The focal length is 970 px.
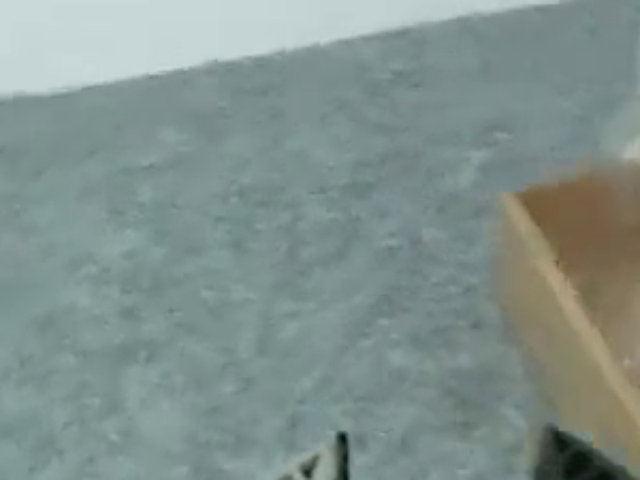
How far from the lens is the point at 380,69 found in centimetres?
40.1

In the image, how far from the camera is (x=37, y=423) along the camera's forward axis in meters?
0.292

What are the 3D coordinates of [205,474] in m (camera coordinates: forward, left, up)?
(0.274, 0.032, -0.066)

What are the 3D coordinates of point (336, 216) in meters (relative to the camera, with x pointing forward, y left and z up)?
(0.350, -0.006, 0.008)

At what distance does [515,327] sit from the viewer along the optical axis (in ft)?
1.006

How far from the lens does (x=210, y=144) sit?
381 millimetres

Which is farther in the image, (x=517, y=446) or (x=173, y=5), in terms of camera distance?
(x=173, y=5)

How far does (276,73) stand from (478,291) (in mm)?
139

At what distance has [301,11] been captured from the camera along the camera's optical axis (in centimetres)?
45.7

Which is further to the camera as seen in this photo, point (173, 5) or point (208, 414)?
point (173, 5)

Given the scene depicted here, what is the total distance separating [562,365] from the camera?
0.906ft

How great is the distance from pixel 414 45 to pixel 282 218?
10.7cm

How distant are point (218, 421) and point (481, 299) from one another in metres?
0.094

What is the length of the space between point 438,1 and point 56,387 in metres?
0.259

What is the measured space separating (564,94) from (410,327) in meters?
0.135

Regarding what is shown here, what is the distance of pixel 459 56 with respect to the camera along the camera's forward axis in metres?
0.403

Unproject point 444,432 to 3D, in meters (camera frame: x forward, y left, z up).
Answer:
(0.279, -0.036, -0.056)

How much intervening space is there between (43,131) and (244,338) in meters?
0.136

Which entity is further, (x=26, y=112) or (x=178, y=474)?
(x=26, y=112)

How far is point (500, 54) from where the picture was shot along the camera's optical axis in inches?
15.85

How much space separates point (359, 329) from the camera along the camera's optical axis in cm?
30.9
